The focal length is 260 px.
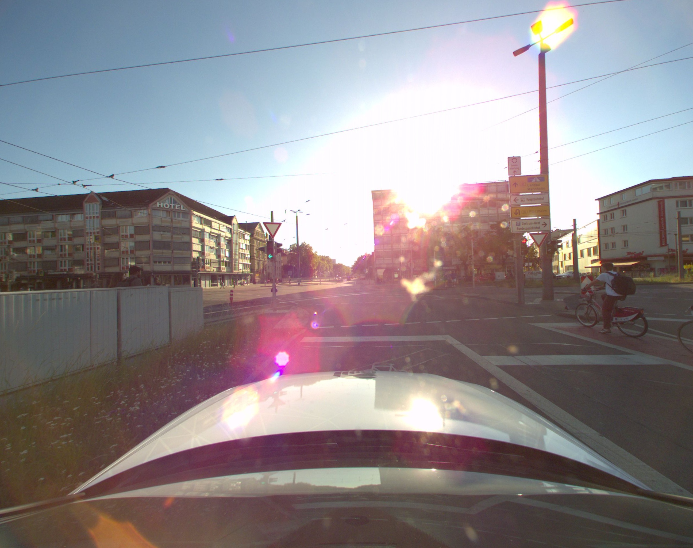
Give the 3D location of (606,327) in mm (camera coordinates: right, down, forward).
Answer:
(6343, 1358, 6443)

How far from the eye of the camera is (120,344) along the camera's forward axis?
3.92 meters

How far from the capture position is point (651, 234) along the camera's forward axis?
43265 mm

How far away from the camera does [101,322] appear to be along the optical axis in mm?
3697

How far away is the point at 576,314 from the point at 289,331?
26.9ft

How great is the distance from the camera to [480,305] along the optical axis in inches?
475

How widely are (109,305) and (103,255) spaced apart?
65.0 m

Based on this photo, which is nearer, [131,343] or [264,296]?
[131,343]

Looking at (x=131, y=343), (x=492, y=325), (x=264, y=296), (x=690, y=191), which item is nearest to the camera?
(x=131, y=343)

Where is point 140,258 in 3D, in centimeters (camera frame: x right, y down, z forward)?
(-4039, -264, 4966)

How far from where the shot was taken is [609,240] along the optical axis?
51167 millimetres

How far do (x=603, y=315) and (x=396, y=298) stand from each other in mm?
10981

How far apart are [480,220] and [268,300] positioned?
160ft

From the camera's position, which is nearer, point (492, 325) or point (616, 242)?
point (492, 325)

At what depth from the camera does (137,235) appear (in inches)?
1965

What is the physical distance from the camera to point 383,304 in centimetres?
1342

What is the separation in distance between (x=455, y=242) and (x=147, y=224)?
57821 mm

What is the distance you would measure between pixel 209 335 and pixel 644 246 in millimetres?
66438

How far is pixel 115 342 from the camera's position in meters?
3.86

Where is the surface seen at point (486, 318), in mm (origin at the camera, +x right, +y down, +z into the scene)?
(4593, 1540, 8773)

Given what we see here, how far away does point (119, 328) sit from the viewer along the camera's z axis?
12.8 ft

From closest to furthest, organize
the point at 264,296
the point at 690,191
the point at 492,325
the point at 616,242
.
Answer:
the point at 492,325, the point at 264,296, the point at 690,191, the point at 616,242

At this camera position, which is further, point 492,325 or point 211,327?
point 492,325
